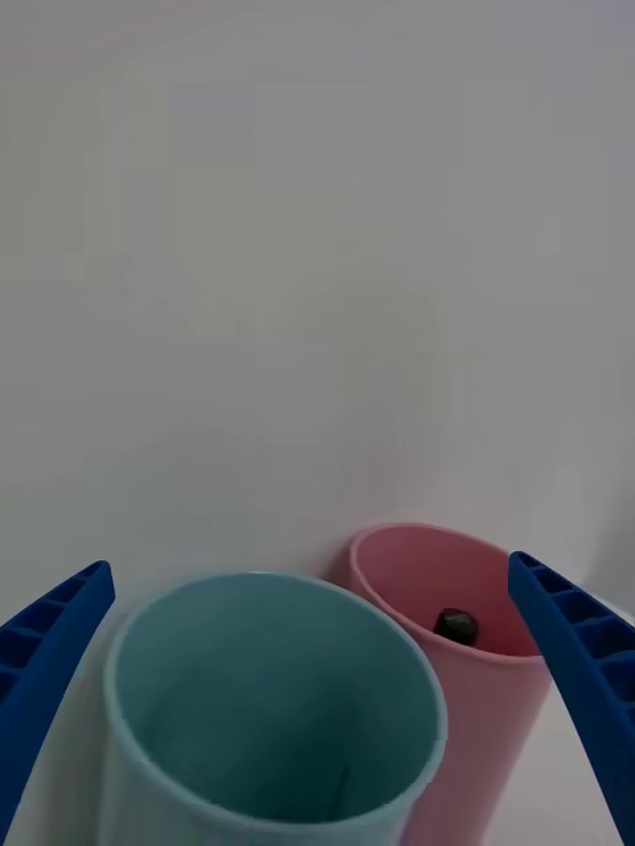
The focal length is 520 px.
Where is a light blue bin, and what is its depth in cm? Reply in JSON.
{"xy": [238, 709], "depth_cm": 32.9}
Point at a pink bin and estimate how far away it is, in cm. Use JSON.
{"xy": [492, 697], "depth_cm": 32.3}
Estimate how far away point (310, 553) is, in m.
0.387
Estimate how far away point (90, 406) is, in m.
0.251
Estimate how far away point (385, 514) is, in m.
0.431
